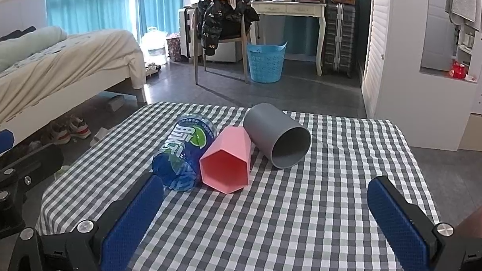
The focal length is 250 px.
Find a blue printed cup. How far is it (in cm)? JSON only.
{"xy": [183, 153], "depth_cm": 29.4}
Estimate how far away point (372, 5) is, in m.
1.72
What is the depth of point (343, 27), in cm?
216.4
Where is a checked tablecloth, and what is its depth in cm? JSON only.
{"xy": [287, 234], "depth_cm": 25.3}
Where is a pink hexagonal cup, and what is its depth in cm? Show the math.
Pixel: (226, 160)
Opposite edges: (201, 156), (250, 161)
Span in pixels = sqrt((250 - 201)**2 + (161 - 156)**2) = 49 px
True span ~ 6.2 cm
Distance from the camera = focal length * true span / span in pixels = 250 * 6.2 / 49 = 31.6 cm
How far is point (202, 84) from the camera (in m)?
2.16
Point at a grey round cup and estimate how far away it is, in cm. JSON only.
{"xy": [278, 135], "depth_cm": 33.5}
